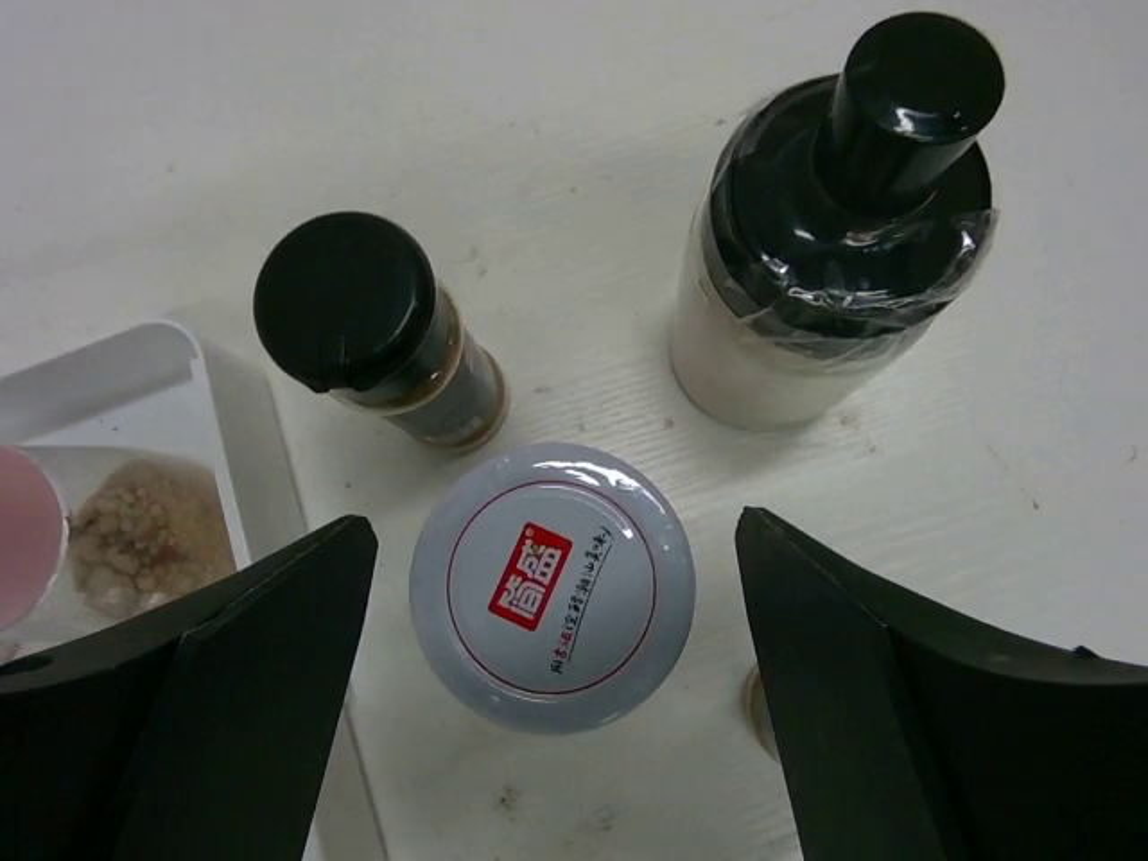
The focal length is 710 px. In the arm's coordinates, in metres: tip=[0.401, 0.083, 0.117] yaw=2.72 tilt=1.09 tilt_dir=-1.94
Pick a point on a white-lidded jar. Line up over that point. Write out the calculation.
White-lidded jar: pixel (551, 569)
Spot straight below the gripper: (554, 528)
Gap right in the image ≈ -0.001 m
Gap up in the image ≈ -0.008 m
Image right, in the arm's axes = (cos(yaw), sin(yaw)) = (cos(2.72), sin(2.72)) = (-0.912, 0.409)
Image up, in the arm's axes = (-sin(yaw), cos(yaw)) = (-0.409, -0.912)
Move = gap right * image right + gap up * image up = -0.001 * (-0.912, 0.409) + (-0.008) * (-0.409, -0.912) = (0.004, 0.007) m
Goal = tip + move = (0.401, 0.083) + (0.004, 0.007) = (0.405, 0.090) m
Length of the move = sqrt(0.004^2 + 0.007^2) = 0.008 m
Lined up before the move (within 0.02 m)? 0.008 < 0.02, so yes
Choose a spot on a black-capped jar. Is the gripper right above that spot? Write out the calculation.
Black-capped jar: pixel (356, 318)
Spot straight below the gripper: (554, 528)
Gap right in the image ≈ -0.041 m
Gap up in the image ≈ 0.045 m
Image right, in the arm's axes = (cos(yaw), sin(yaw)) = (cos(2.72), sin(2.72)) = (-0.912, 0.409)
Image up, in the arm's axes = (-sin(yaw), cos(yaw)) = (-0.409, -0.912)
Move = gap right * image right + gap up * image up = -0.041 * (-0.912, 0.409) + 0.045 * (-0.409, -0.912) = (0.019, -0.058) m
Goal = tip + move = (0.401, 0.083) + (0.019, -0.058) = (0.420, 0.025) m
Length of the move = sqrt(0.019^2 + (-0.058)^2) = 0.061 m
Lined up (within 0.02 m)? 0.061 >= 0.02, so no
